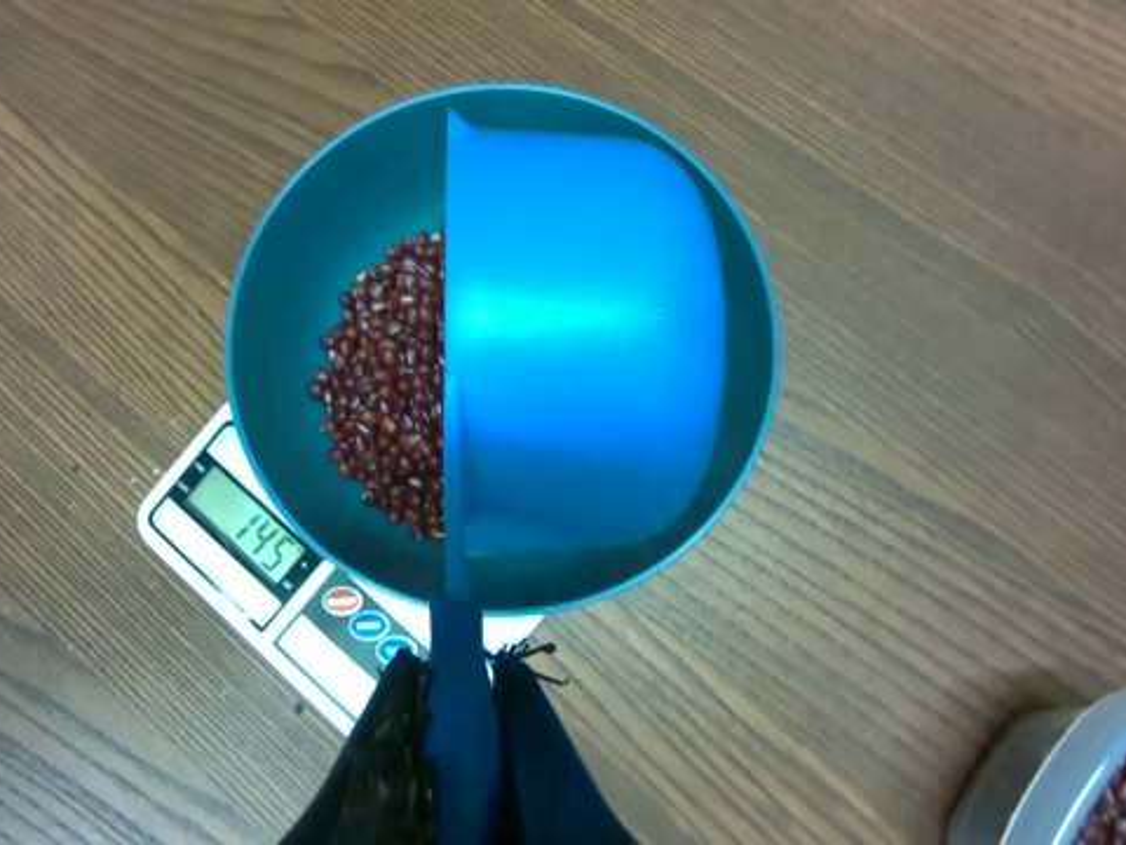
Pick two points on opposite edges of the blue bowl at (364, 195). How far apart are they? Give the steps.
Real size ≈ 16.5 cm
Edge pixels: (504, 85), (504, 611)
Size in pixels = 611 - 85 = 526 px
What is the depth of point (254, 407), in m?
0.238
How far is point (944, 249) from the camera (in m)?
0.339
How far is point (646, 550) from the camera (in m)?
0.227
